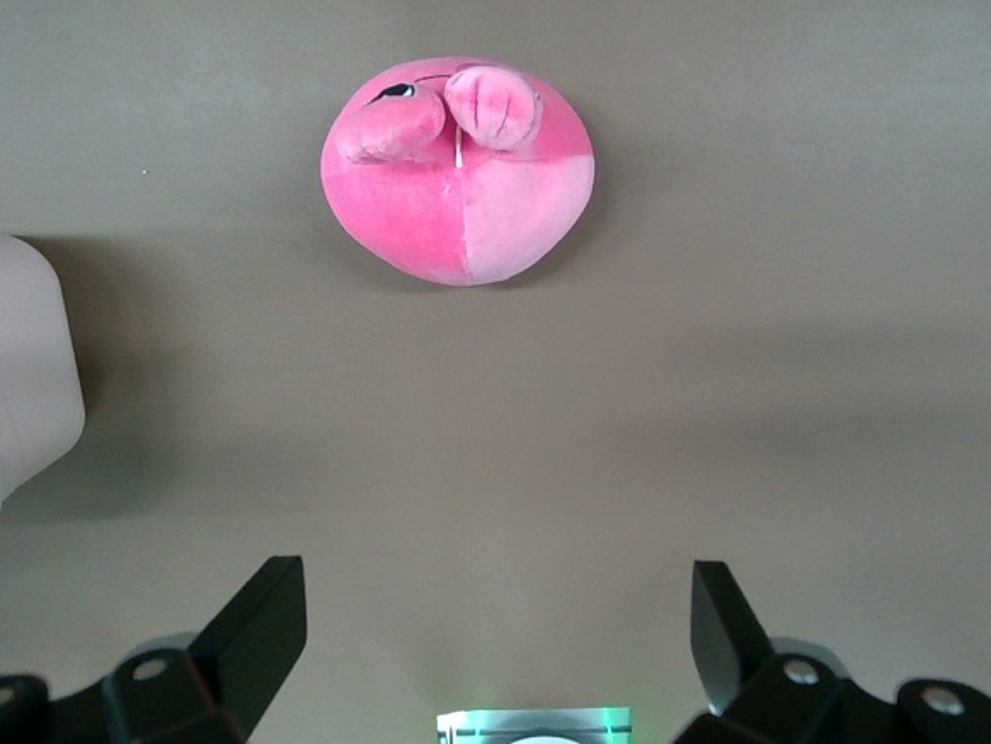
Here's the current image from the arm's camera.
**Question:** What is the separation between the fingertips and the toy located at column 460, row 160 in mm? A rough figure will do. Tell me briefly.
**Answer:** Something like 282mm.

